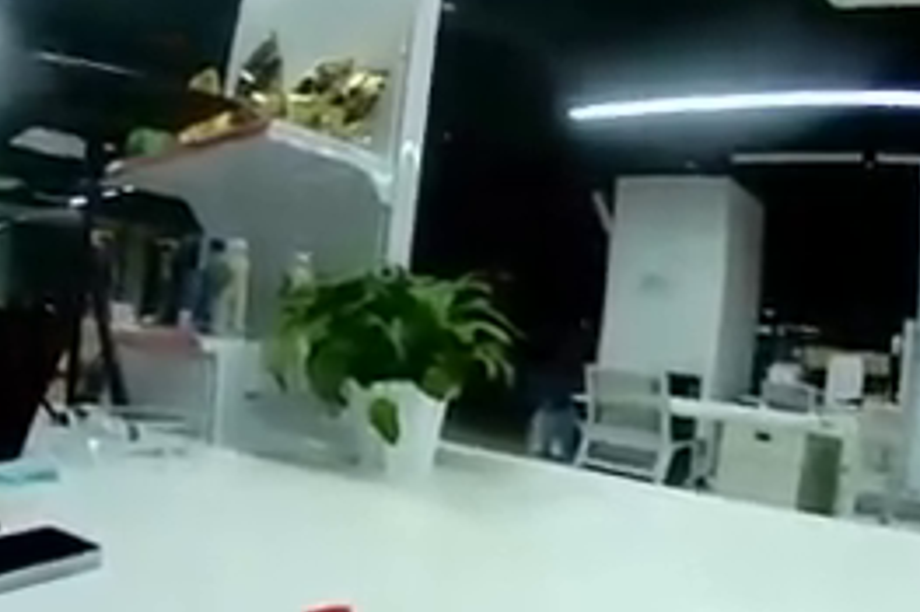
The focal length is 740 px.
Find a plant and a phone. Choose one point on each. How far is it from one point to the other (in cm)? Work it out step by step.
Plant: pixel (393, 323), depth ≈ 100.3 cm
Phone: pixel (5, 561), depth ≈ 45.2 cm
Offset in the image plane ≈ 31.8 cm
Depth offset = 100.3 - 45.2 = 55.1 cm
Straight-line distance = √(offset in the image plane² + depth offset²) = √(31.8² + 55.1²) = 63.6 cm
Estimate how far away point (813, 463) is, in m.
2.986
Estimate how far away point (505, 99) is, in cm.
454.0
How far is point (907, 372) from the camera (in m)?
1.097
